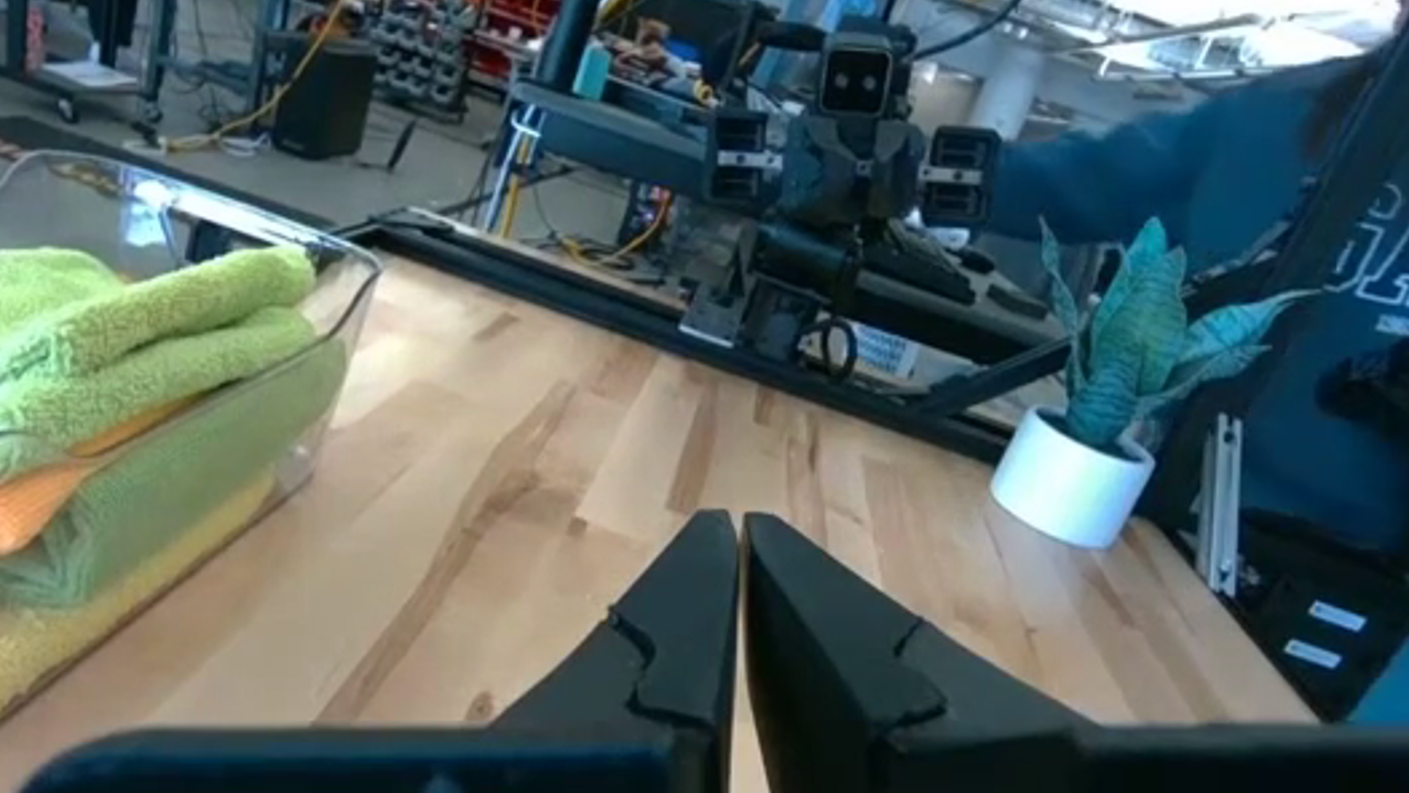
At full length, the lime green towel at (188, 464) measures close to 5.7 inches.
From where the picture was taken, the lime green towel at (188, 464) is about 11.1 inches away.
